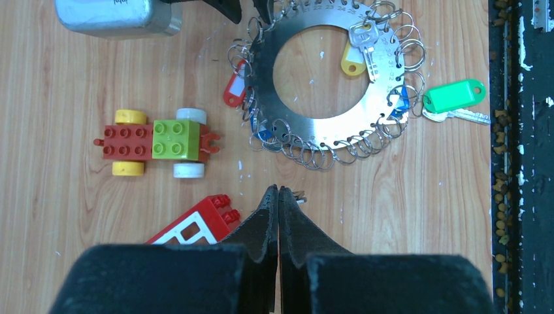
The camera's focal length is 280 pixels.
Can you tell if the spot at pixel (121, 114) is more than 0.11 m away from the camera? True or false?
True.
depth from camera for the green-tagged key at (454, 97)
Approximately 22.8 cm.
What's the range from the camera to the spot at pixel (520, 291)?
Approximately 21.8 cm.
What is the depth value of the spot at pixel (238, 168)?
Approximately 26.4 cm.
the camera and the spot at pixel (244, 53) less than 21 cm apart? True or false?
False.
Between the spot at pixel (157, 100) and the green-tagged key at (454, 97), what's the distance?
Approximately 27.2 cm.
